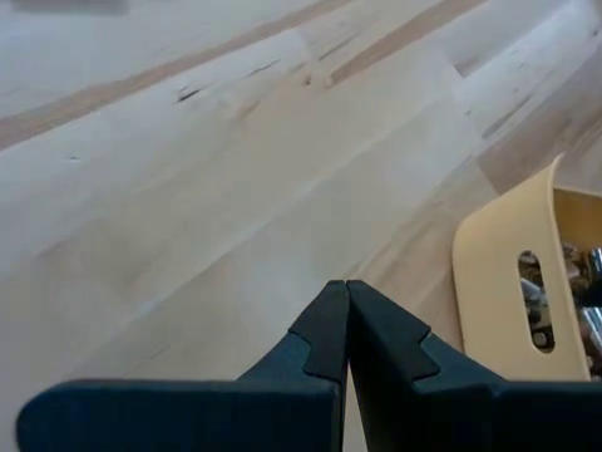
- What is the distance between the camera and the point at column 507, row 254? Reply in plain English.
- Maybe 0.207 m.
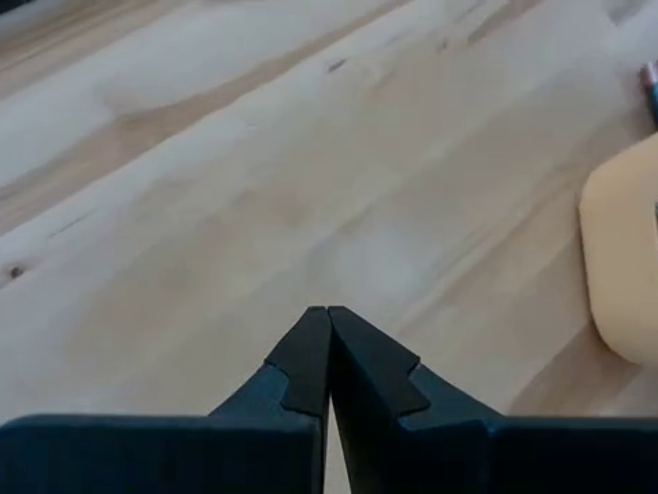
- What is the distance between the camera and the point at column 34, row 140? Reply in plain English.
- Maybe 0.203 m.
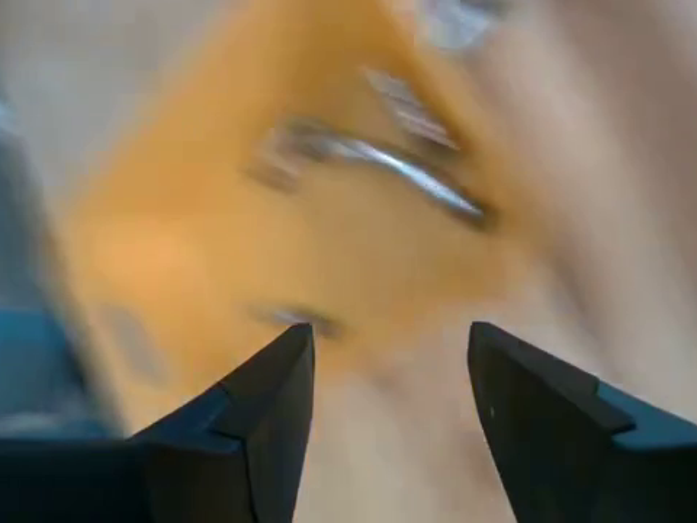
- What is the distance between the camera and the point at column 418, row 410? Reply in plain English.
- Maybe 0.245 m.
